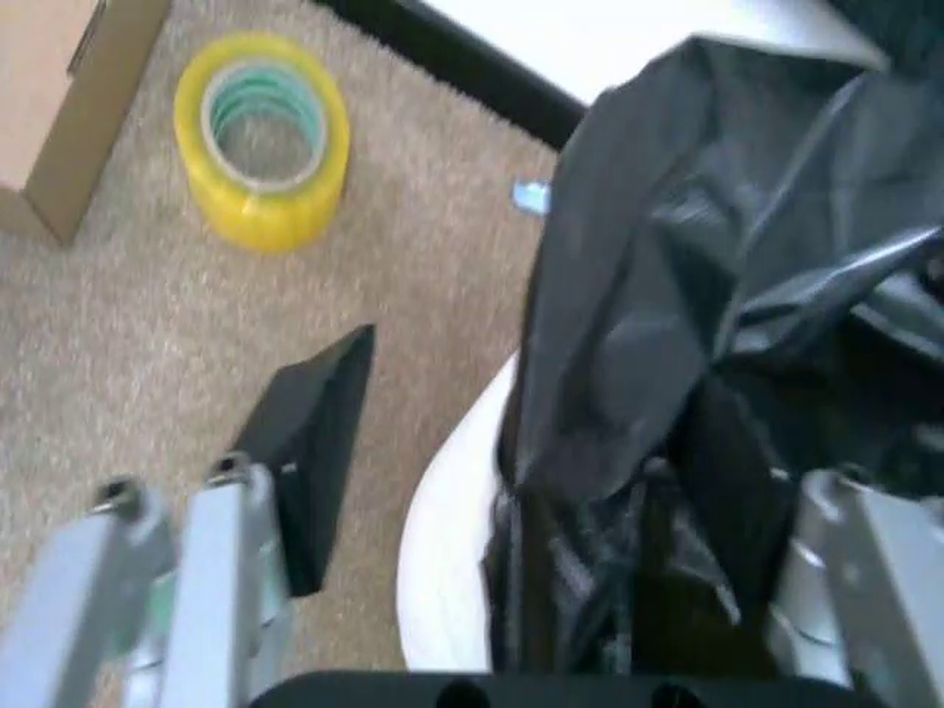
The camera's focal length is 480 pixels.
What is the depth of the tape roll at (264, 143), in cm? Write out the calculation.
Physical span ≈ 11.9 cm
Edges: (177, 143), (348, 143)
Span in the image = 348 - 177 = 171 px
Depth = focal length * physical span / span in the image = 480 * 11.9 / 171 = 33.4 cm
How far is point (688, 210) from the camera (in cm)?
12.6
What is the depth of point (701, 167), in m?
0.129
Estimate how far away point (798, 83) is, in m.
0.137
